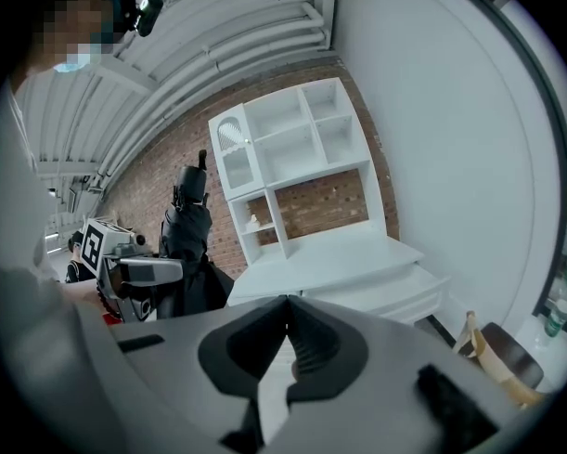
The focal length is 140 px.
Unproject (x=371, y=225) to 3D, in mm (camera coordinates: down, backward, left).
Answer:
(-15, -1007, -707)

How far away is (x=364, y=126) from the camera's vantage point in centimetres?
97.0

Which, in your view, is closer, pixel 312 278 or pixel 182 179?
pixel 182 179

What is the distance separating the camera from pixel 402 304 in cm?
37.0

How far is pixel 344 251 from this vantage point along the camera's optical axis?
810mm

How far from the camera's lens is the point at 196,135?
1220mm

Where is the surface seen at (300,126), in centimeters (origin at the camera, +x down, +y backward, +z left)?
(-64.8, -78.4, -10.4)

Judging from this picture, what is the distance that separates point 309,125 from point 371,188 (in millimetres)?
593

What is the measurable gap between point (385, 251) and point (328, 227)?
1.903 feet

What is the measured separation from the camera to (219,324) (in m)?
0.063

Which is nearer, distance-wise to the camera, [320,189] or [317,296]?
[317,296]

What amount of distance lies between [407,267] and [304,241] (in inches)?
29.63

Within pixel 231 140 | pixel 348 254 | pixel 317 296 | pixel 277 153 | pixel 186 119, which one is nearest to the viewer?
pixel 317 296

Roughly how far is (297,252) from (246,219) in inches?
18.59

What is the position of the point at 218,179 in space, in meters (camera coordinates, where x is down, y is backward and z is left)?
(-0.463, -1.264, 0.638)

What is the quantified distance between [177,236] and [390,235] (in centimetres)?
146.7

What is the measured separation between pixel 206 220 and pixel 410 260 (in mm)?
739

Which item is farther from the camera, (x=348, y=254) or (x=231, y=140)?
(x=231, y=140)

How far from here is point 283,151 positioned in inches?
41.17

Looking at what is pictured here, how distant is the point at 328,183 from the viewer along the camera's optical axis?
111.2 cm

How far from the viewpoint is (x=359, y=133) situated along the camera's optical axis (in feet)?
2.369

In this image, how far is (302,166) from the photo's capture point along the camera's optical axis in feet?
3.430

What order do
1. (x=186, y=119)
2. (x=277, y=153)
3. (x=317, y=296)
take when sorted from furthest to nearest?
(x=186, y=119)
(x=277, y=153)
(x=317, y=296)
